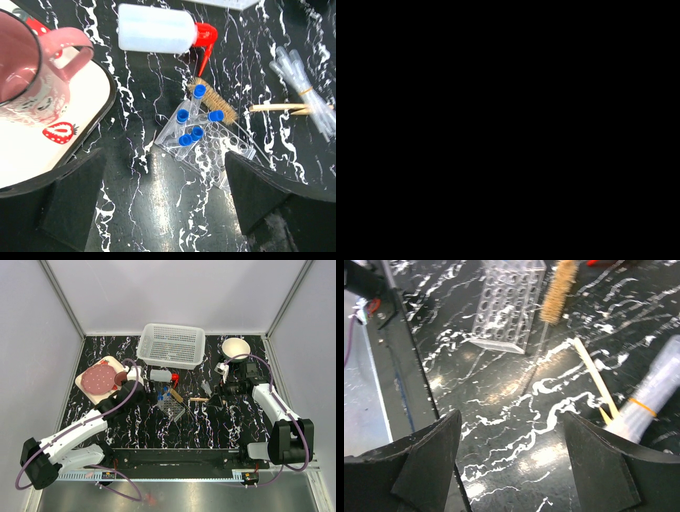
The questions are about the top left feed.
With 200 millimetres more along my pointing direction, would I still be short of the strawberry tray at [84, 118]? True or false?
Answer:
false
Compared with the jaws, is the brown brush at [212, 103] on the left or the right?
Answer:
right
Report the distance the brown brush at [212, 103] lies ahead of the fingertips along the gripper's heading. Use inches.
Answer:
6.1 inches
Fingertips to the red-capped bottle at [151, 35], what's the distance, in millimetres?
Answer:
195 millimetres
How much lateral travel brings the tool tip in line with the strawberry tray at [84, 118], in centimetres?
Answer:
left: 11.4 centimetres
